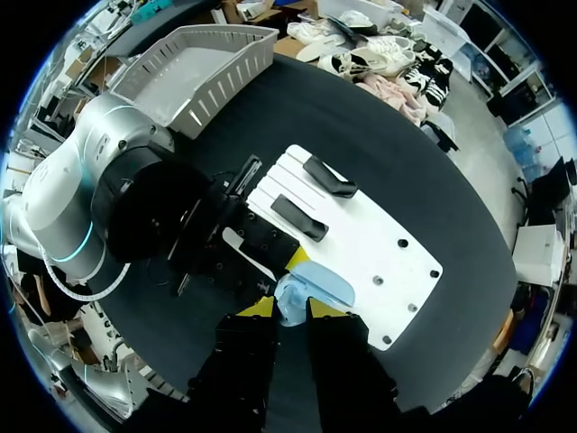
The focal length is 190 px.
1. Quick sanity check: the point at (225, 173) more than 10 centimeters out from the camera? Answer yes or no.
Yes.
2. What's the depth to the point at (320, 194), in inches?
Approx. 9.3 inches.
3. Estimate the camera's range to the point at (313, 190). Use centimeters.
Approx. 23.7 centimeters.
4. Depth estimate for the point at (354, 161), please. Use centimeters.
Approx. 24.6 centimeters.
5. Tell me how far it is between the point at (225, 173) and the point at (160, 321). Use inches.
Approx. 11.0 inches.
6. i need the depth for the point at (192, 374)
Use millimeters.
Approx. 236 millimeters.
